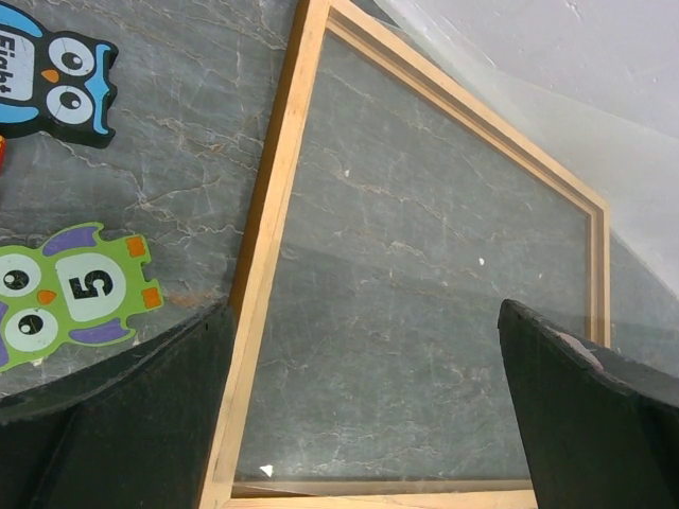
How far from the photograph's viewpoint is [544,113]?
469 millimetres

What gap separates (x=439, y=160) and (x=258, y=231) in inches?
7.56

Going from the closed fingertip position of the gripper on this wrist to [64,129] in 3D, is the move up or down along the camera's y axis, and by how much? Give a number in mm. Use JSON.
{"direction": "up", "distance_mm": 75}

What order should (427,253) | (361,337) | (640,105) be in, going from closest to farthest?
(361,337), (427,253), (640,105)

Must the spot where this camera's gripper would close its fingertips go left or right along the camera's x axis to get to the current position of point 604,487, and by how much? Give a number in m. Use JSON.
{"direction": "right", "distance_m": 0.040}

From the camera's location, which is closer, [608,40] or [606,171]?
[608,40]

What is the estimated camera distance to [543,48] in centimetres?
39.9

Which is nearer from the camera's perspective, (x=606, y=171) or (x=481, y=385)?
(x=481, y=385)

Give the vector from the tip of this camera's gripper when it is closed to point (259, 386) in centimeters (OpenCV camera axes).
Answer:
(-5.4, 5.6, 11.6)

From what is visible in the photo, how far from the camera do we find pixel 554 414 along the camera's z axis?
10.1cm

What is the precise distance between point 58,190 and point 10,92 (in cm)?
4.4

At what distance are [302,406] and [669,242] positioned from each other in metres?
0.603

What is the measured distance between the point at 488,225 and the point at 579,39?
17.8 cm

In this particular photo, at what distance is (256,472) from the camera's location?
10.10 inches

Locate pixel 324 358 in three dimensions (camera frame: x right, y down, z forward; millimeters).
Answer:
(-9, 67, 293)

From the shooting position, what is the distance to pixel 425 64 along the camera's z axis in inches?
14.65

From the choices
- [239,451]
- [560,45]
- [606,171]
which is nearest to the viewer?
[239,451]

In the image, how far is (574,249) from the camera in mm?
507

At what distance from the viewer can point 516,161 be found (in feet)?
1.485

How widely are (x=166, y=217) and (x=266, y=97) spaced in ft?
0.341

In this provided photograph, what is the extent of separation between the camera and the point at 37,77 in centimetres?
20.7

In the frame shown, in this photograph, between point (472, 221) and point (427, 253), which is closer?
point (427, 253)

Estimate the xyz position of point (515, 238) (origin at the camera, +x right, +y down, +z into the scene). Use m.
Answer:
(0.173, -0.016, 0.439)

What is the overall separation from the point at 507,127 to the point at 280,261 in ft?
0.894

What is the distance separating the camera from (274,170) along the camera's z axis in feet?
0.901

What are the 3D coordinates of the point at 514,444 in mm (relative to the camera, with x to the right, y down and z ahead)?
(155, 170, 396)

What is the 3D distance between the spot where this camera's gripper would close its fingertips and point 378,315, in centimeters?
17.8
